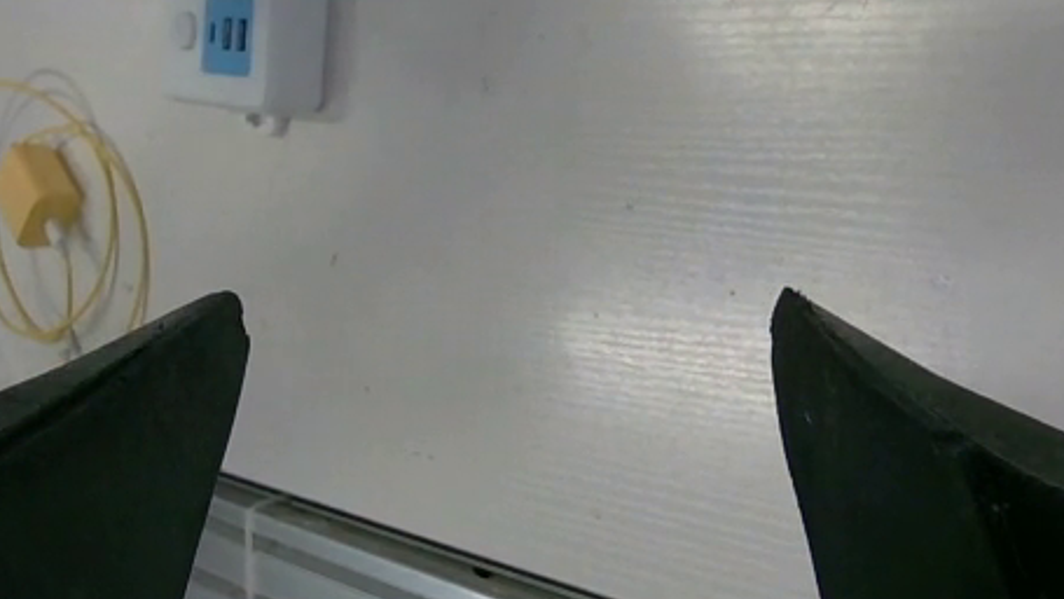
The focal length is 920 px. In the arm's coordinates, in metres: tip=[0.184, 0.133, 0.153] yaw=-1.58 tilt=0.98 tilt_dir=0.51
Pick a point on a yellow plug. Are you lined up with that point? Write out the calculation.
Yellow plug: pixel (36, 190)
Where the gripper would land if lowered straight down: (827, 240)
Error right in the picture ≈ -0.425 m
Error up in the picture ≈ 0.004 m
Picture right, in the arm's axes = (cos(yaw), sin(yaw)) = (cos(-1.58), sin(-1.58)) = (-0.009, -1.000)
Picture up, in the arm's axes = (-sin(yaw), cos(yaw)) = (1.000, -0.009)
Move = error right × picture right + error up × picture up = -0.425 × (-0.009, -1.000) + 0.004 × (1.000, -0.009) = (0.008, 0.425) m
Target = tip + move = (0.184, 0.133) + (0.008, 0.425) = (0.192, 0.558) m
Length of the move = √(0.008² + 0.425²) = 0.425 m
Lined up (within 0.02 m)? 0.425 ≥ 0.02, so no
